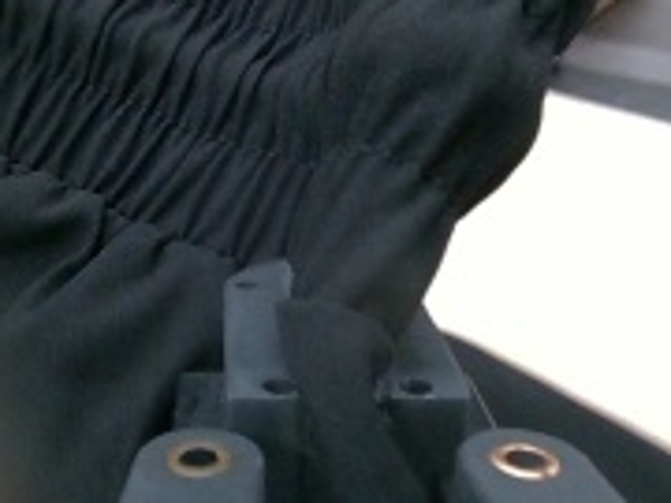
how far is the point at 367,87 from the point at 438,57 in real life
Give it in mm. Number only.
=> 10
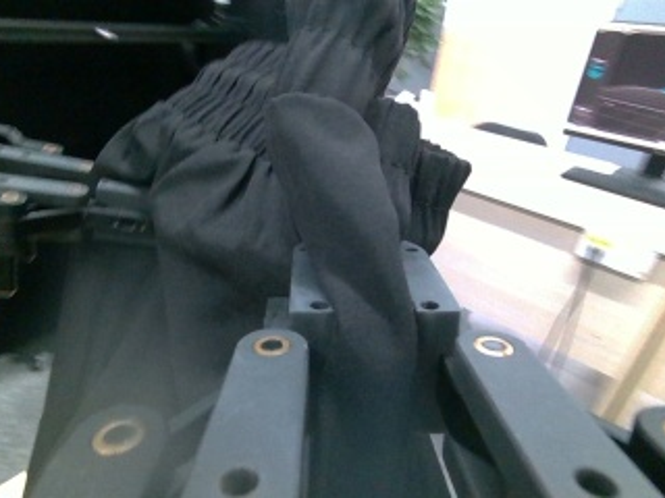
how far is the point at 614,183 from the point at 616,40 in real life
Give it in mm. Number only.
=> 443
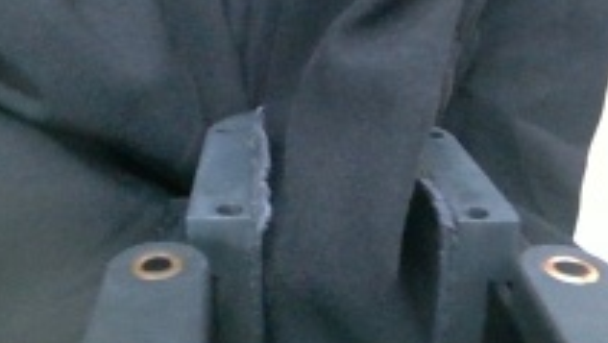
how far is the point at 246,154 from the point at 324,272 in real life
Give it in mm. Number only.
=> 21
